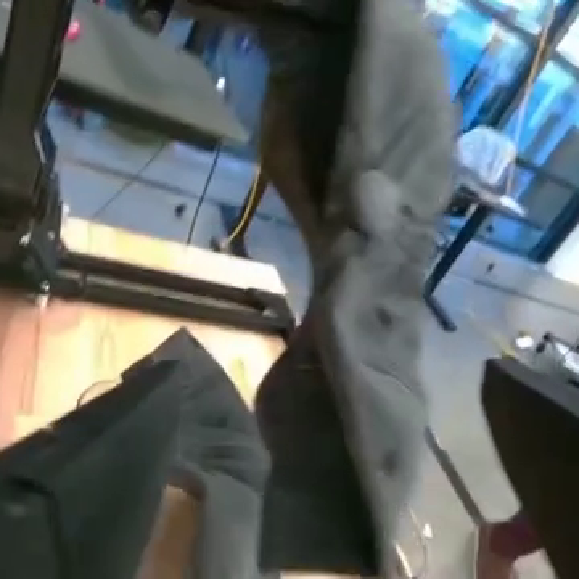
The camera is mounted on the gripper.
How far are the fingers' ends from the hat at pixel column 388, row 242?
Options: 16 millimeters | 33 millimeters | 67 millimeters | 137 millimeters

67 millimeters

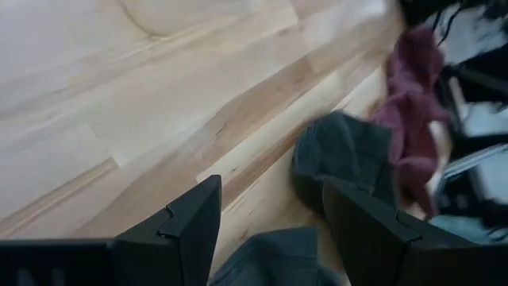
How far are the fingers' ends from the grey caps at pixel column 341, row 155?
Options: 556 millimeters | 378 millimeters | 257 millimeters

257 millimeters

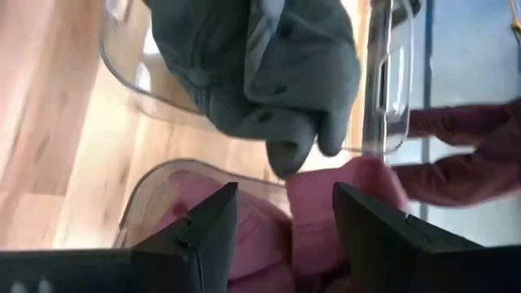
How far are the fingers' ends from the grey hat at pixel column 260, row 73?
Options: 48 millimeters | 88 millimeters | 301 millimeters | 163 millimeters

88 millimeters

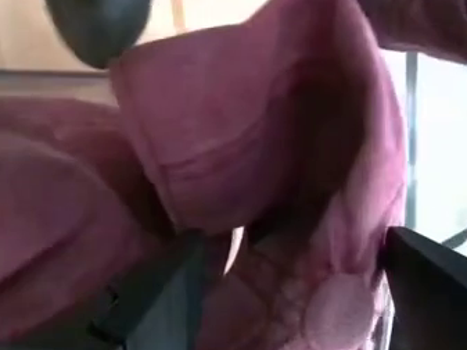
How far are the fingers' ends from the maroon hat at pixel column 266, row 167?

21 millimeters.

